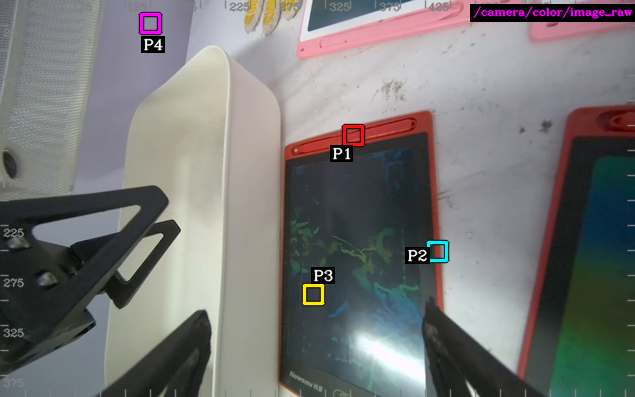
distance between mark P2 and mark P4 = 0.58 m
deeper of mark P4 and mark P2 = mark P4
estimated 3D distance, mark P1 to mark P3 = 0.14 m
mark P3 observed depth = 0.21 m
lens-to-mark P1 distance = 0.20 m
